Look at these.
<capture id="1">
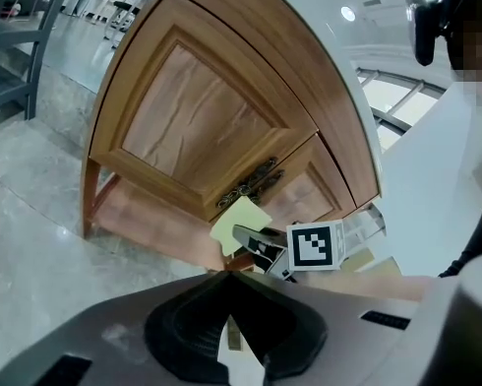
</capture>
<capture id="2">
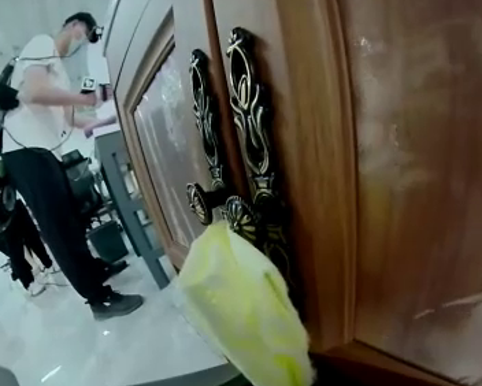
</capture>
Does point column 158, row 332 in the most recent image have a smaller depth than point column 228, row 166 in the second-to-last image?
no
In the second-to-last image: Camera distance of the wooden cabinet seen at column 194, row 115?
18.6 centimeters
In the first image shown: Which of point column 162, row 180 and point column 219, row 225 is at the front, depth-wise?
point column 162, row 180
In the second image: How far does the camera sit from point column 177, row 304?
81.6 centimeters
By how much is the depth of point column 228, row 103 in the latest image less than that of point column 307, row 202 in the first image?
23.1 centimeters
